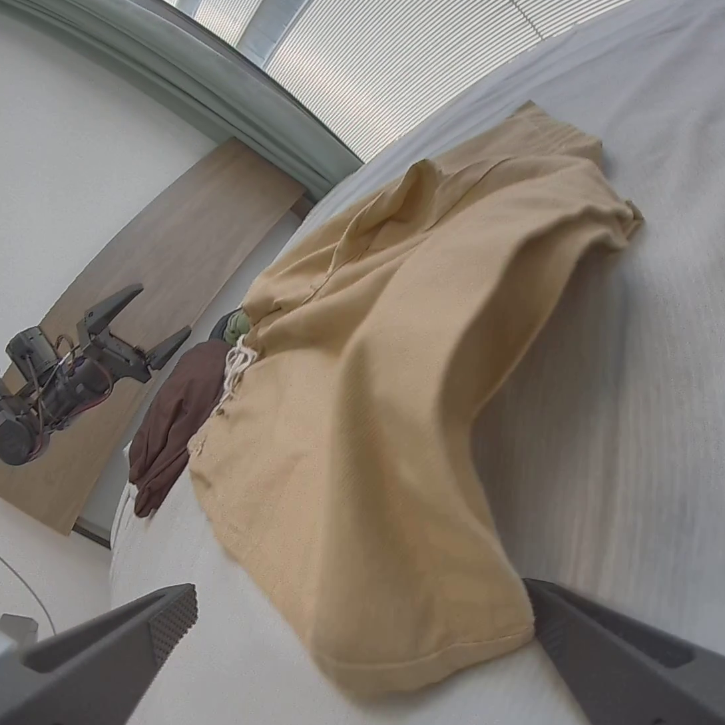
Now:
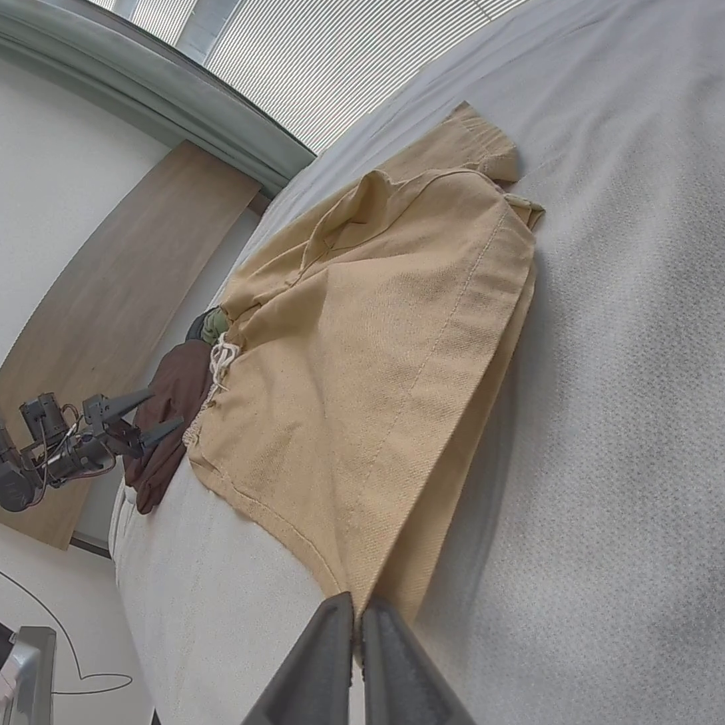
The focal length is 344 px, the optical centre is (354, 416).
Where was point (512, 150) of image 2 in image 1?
[595, 144]
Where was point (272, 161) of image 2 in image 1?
[320, 166]
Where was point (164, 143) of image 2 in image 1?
[211, 138]
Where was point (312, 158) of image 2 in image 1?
[361, 165]
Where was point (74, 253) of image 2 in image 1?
[110, 239]
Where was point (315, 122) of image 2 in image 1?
[367, 134]
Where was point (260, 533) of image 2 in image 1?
[244, 584]
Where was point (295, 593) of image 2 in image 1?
[274, 673]
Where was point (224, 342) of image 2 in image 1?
[242, 346]
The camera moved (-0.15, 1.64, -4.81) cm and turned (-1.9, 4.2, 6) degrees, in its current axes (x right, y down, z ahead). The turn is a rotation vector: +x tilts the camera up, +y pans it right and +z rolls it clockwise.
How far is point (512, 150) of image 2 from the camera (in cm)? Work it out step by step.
In image 1: (595, 144)
Lens distortion: too large to triangulate
Depth by eye ≈ 17.0 cm
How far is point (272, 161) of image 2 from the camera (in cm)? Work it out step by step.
In image 1: (320, 166)
Lens distortion: too large to triangulate
Depth by eye ≈ 113.8 cm
